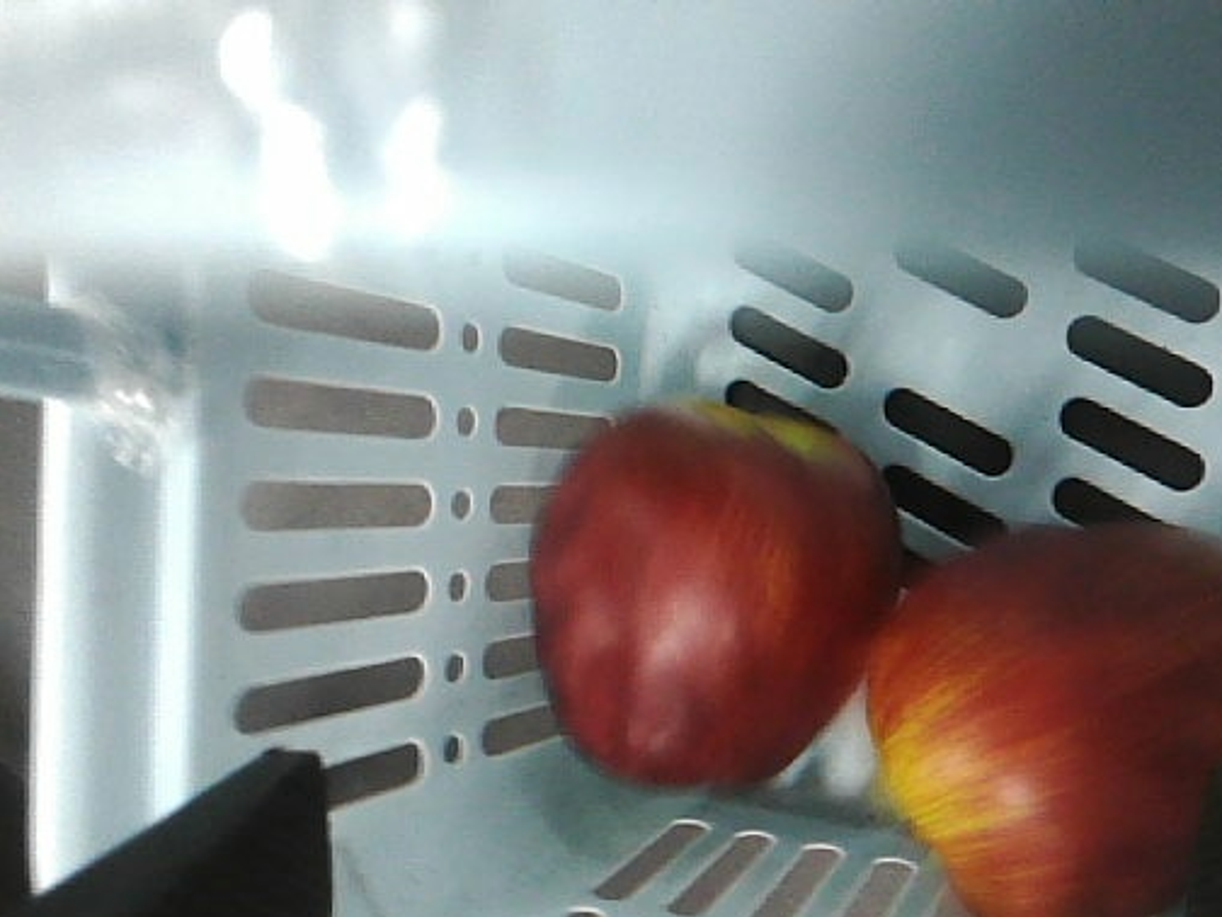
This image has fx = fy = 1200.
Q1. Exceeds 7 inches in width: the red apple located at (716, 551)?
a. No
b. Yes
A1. a.

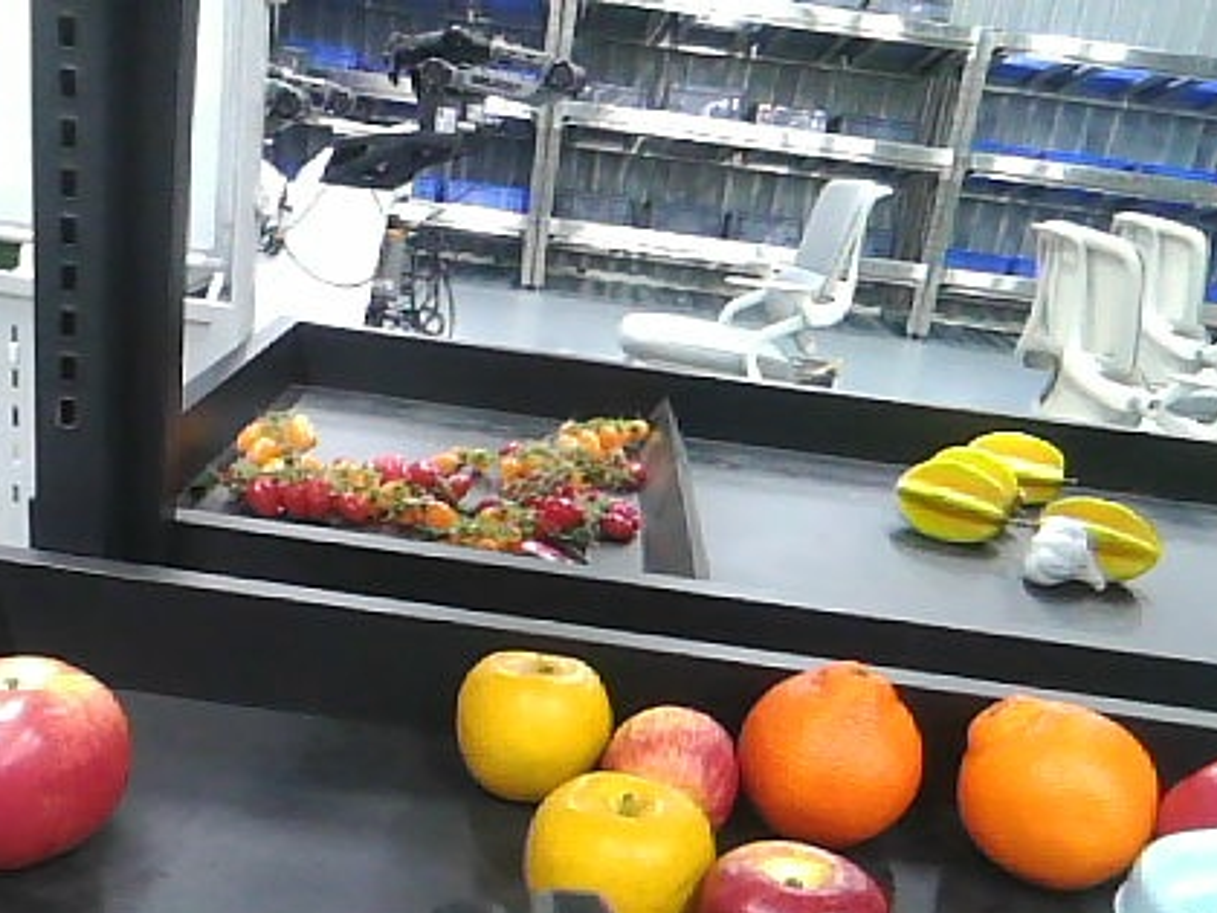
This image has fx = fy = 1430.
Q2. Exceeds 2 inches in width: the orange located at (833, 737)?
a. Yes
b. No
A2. a.

